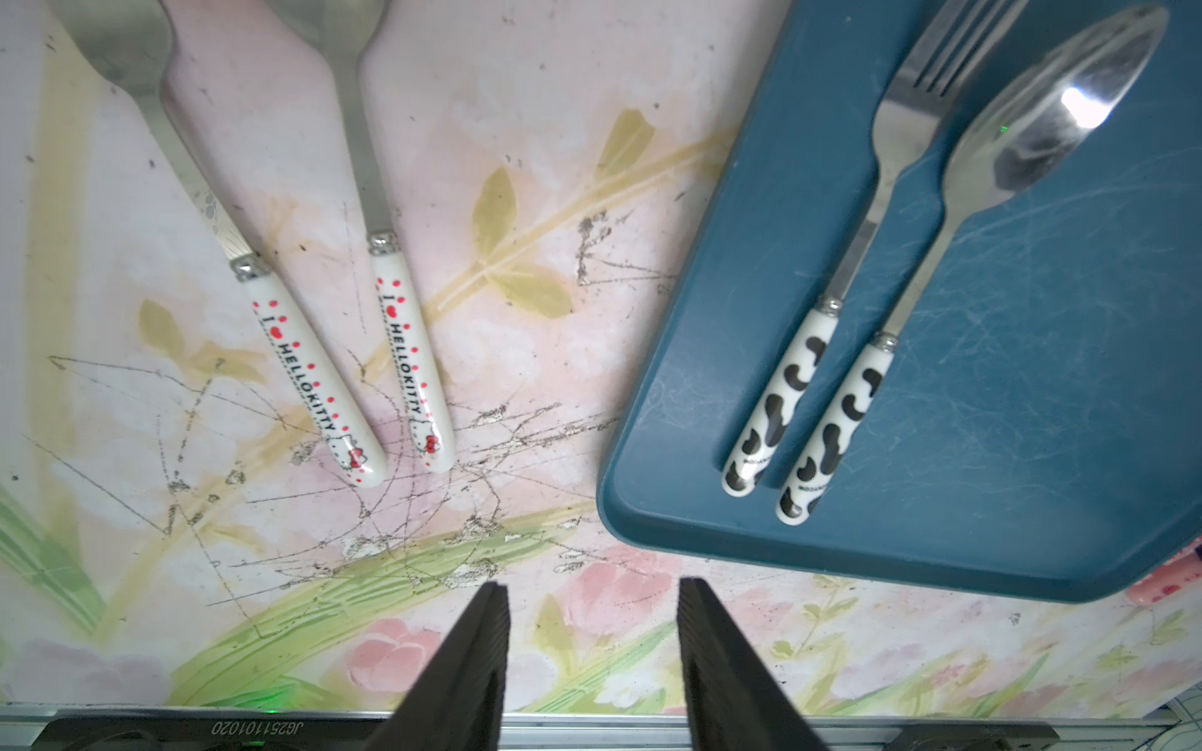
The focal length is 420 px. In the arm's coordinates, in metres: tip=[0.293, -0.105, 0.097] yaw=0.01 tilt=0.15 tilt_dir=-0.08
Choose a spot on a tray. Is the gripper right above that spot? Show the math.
Tray: at (1020, 478)
Going straight down, the gripper lands at: (563, 399)
Error right in the image ≈ 0.236 m
Error up in the image ≈ -0.061 m
Image right, in the arm's axes = (cos(yaw), sin(yaw)) = (cos(0.01), sin(0.01)) = (1.000, 0.010)
Image up, in the arm's axes = (-sin(yaw), cos(yaw)) = (-0.010, 1.000)
Move = error right × image right + error up × image up = 0.236 × (1.000, 0.010) + (-0.061) × (-0.010, 1.000) = (0.237, -0.059) m
Goal = tip + move = (0.293, -0.105) + (0.237, -0.059) = (0.530, -0.164) m
Distance to move = √(0.237² + (-0.059)²) = 0.244 m
Lined up (within 0.02 m)? 0.244 ≥ 0.02, so no
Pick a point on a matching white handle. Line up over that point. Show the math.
Matching white handle: at (770, 418)
Going straight down, the gripper lands at: (563, 399)
Error right in the image ≈ 0.079 m
Error up in the image ≈ -0.004 m
Image right, in the arm's axes = (cos(yaw), sin(yaw)) = (cos(0.01), sin(0.01)) = (1.000, 0.010)
Image up, in the arm's axes = (-sin(yaw), cos(yaw)) = (-0.010, 1.000)
Move = error right × image right + error up × image up = 0.079 × (1.000, 0.010) + (-0.004) × (-0.010, 1.000) = (0.079, -0.003) m
Goal = tip + move = (0.293, -0.105) + (0.079, -0.003) = (0.372, -0.108) m
Distance to move = √(0.079² + (-0.003)²) = 0.079 m
Lined up already (within 0.02 m)? 0.079 ≥ 0.02, so no
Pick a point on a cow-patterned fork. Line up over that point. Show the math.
Cow-patterned fork: at (970, 24)
Going straight down, the gripper lands at: (563, 399)
Error right in the image ≈ 0.113 m
Error up in the image ≈ 0.114 m
Image right, in the arm's axes = (cos(yaw), sin(yaw)) = (cos(0.01), sin(0.01)) = (1.000, 0.010)
Image up, in the arm's axes = (-sin(yaw), cos(yaw)) = (-0.010, 1.000)
Move = error right × image right + error up × image up = 0.113 × (1.000, 0.010) + 0.114 × (-0.010, 1.000) = (0.112, 0.115) m
Goal = tip + move = (0.293, -0.105) + (0.112, 0.115) = (0.405, 0.010) m
Distance to move = √(0.112² + 0.115²) = 0.161 m
Lined up already (within 0.02 m)? 0.161 ≥ 0.02, so no
